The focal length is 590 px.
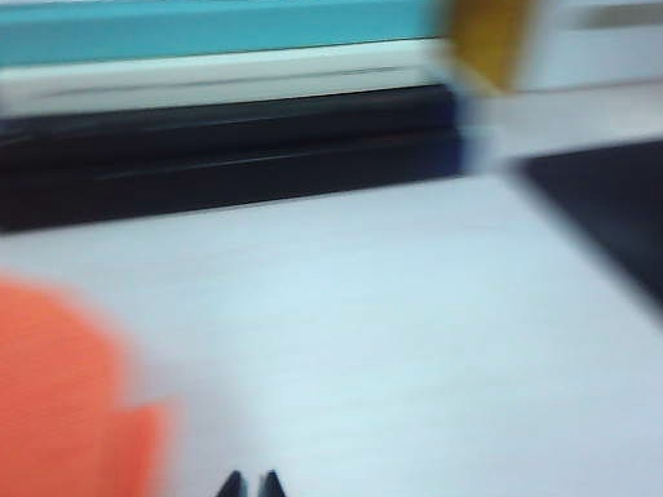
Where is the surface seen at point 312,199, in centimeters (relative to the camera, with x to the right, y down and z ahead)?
(-1.2, -2.9, 34.8)

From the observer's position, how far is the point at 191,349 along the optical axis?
25.6 cm

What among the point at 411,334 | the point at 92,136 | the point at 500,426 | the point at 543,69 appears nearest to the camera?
the point at 500,426

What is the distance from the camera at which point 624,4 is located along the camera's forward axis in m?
0.436

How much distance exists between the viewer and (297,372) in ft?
0.823

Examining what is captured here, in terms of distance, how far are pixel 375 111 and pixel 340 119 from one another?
2.1cm

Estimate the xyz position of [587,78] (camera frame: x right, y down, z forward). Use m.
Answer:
(0.199, -0.133, 0.470)

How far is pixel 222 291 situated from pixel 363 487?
0.116 meters

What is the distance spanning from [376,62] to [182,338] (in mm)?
197

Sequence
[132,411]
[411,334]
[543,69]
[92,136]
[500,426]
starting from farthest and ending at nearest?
[543,69]
[92,136]
[411,334]
[500,426]
[132,411]

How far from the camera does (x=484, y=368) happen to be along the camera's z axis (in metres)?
0.261

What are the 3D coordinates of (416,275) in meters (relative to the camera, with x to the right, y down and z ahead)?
(0.044, 0.014, 0.304)

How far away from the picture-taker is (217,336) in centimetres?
26.3

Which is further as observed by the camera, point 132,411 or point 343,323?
point 343,323

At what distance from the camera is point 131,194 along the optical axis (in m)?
0.313

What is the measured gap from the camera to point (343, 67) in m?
0.343

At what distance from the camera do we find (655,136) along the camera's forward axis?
43.0cm

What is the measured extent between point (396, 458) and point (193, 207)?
0.179 meters

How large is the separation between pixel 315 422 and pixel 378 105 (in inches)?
7.57

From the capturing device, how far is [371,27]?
34.5 centimetres

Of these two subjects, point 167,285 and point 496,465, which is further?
point 167,285

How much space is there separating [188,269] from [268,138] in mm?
89

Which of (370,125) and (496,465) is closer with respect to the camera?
(496,465)
